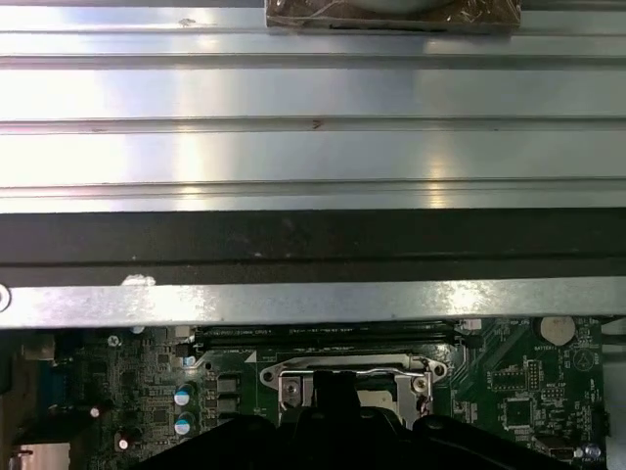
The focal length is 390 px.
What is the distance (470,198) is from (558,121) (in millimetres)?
76

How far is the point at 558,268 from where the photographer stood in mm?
66

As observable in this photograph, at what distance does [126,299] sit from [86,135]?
0.711ft

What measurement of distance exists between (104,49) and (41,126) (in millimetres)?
61

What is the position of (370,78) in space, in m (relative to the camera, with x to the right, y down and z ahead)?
(0.038, -0.101, 0.244)

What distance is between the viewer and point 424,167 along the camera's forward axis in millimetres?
248

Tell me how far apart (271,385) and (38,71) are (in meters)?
0.232

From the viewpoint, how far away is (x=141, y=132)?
0.779 feet

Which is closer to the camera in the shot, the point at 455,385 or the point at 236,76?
the point at 455,385

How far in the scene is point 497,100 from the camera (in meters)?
0.247

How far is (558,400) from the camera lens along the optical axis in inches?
8.54

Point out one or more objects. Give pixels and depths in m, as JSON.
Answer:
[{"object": "cover", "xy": [404, 390], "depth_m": 0.207}]

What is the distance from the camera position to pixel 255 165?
243 mm

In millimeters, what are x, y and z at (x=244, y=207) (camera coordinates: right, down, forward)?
(-42, -20, 243)

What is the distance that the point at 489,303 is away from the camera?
65 mm

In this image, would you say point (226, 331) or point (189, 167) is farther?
point (189, 167)

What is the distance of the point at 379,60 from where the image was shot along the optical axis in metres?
0.245

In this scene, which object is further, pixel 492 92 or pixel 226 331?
pixel 492 92
